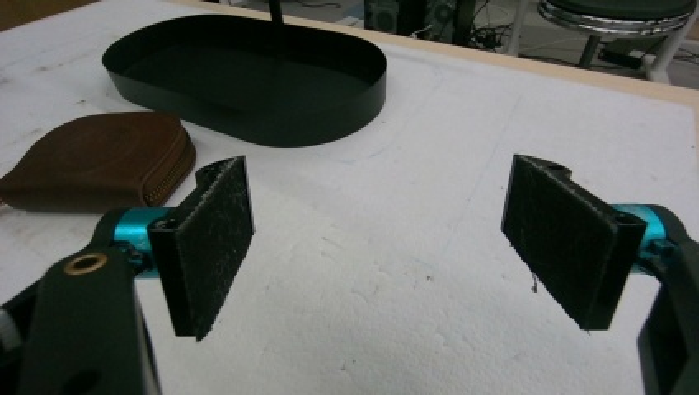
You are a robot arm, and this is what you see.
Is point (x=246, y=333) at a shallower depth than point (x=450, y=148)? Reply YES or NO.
YES

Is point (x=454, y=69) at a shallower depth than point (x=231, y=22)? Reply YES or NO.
YES

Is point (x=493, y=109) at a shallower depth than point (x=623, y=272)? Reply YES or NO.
NO

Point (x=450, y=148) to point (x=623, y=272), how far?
19.4 cm

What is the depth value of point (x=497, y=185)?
23.2 cm

